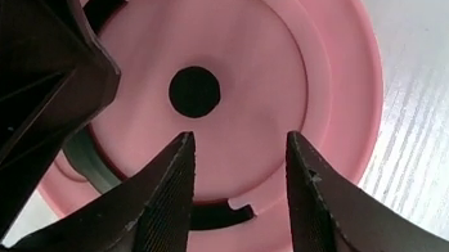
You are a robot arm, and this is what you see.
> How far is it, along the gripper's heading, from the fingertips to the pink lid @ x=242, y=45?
3.3 centimeters.
